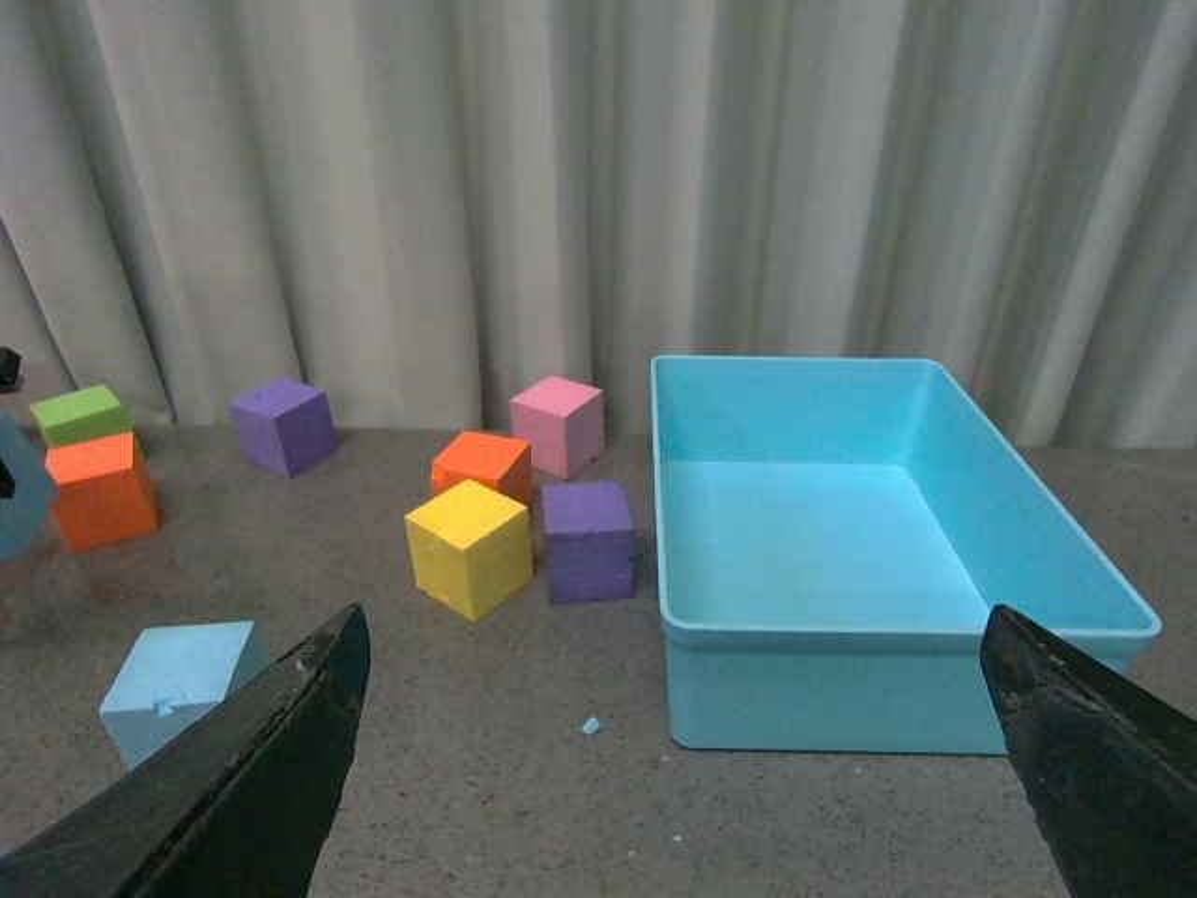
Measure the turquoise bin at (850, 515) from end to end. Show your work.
True size ≈ 28.3 cm
Endpoints: (659, 552), (1108, 559)
Size in pixels = √((1108 - 659)² + (559 - 552)²) = 449 px
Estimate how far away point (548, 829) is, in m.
0.370
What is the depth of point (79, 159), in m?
0.627
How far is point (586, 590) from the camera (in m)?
0.511
